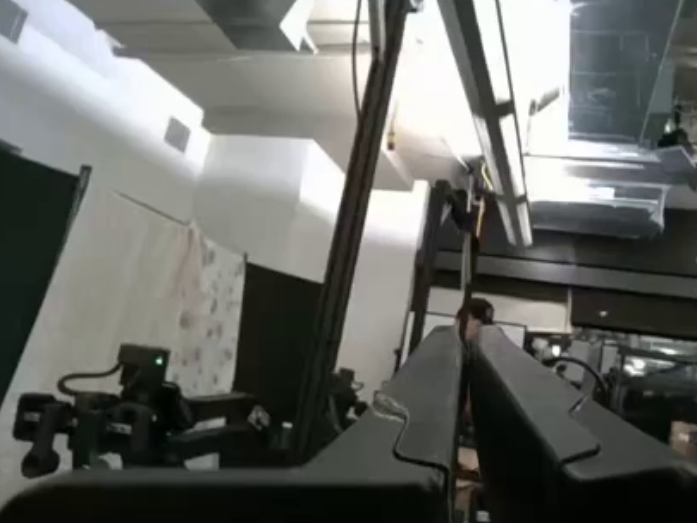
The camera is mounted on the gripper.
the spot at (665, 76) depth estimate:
2.24 meters
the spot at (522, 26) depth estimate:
2.15 meters
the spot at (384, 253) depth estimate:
3.70 meters
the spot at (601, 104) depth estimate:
2.47 meters
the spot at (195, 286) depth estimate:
1.23 meters
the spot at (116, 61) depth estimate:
3.19 meters
